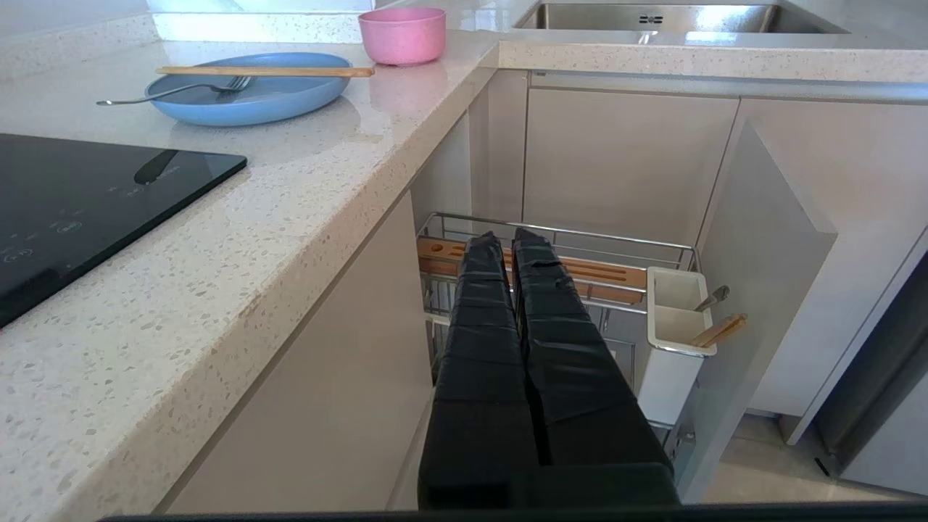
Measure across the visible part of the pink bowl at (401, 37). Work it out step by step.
Real size ≈ 10.8 cm
Edges: (362, 37), (446, 37)
Size in the image = 446 - 362 = 84 px
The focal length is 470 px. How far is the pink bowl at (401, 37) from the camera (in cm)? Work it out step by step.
Distance from the camera = focal length · real size / size in the image = 470 · 10.8 / 84 = 60.4 cm
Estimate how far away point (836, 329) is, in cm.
86.6
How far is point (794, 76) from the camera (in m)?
0.63
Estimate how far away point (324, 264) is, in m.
0.29
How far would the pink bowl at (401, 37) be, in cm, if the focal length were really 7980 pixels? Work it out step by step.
Distance from the camera = focal length · real size / size in the image = 7980 · 10.8 / 84 = 1026.0 cm
